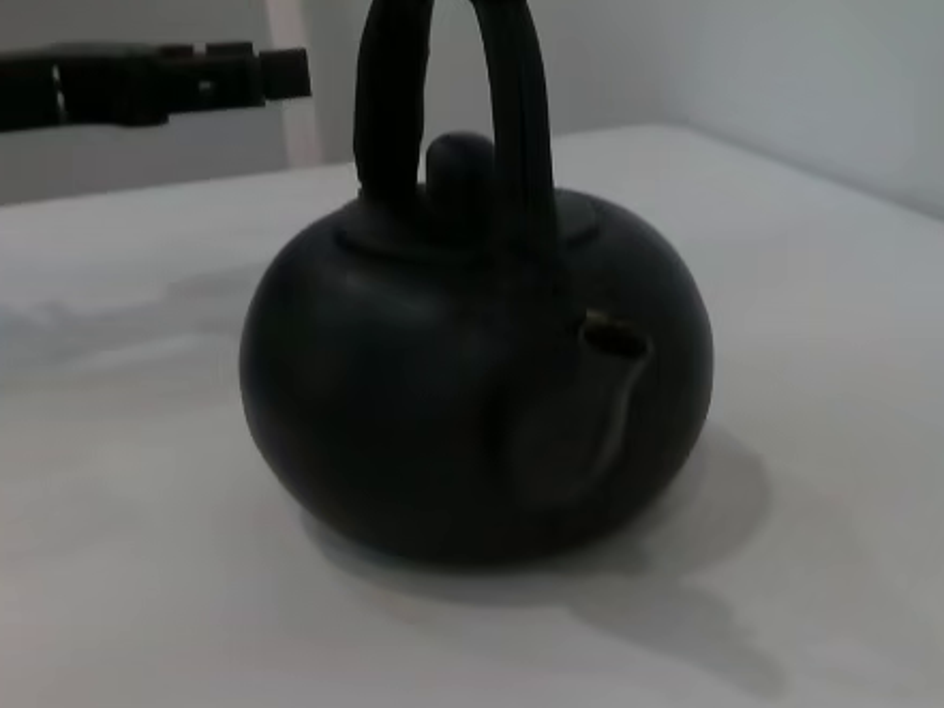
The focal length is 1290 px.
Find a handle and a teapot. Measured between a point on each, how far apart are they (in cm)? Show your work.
Handle: at (377, 133), depth ~ 38.6 cm
Teapot: at (478, 358), depth ~ 31.7 cm
Gap in the image plane ~ 8.0 cm
Depth gap = 38.6 - 31.7 = 6.9 cm
Total distance = sqrt(gap in the image plane**2 + depth gap**2) = sqrt(8.0**2 + 6.9**2) = 10.6 cm
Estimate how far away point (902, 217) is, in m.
0.656
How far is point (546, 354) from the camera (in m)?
0.309
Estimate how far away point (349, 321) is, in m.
0.331
